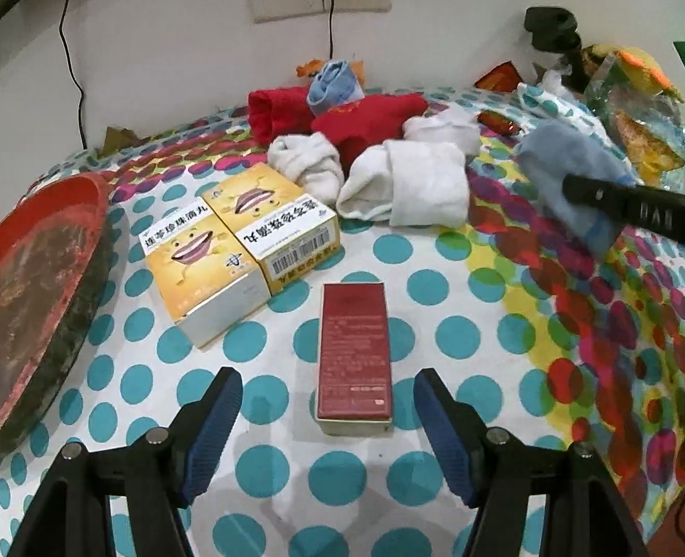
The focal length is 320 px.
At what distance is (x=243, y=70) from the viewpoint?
325 millimetres

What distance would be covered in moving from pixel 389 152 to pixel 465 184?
0.050m

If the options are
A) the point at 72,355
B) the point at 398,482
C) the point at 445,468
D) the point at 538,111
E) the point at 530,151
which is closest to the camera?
the point at 445,468

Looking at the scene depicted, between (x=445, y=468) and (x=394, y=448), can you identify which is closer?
(x=445, y=468)

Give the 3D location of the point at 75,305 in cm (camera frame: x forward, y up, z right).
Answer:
(14.6, -1.6, -16.6)

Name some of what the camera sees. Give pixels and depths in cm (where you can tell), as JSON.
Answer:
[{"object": "round red tray", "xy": [6, 312]}, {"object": "dark red box", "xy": [354, 348], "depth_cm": 12.1}]

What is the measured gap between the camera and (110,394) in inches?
5.37

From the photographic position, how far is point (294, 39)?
1.004ft

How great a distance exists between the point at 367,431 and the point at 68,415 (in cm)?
17.8

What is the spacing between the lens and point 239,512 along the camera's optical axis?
10.3 centimetres

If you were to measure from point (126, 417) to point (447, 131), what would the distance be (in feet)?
0.908

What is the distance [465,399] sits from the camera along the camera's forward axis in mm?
132

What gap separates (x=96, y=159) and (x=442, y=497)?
53.2 centimetres

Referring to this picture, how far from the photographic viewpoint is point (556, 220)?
0.202 metres

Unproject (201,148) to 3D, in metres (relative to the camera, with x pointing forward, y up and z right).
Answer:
(0.299, 0.142, -0.150)

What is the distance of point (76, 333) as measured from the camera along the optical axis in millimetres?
149

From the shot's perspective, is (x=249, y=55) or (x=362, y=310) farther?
(x=249, y=55)

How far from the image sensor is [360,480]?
113 millimetres
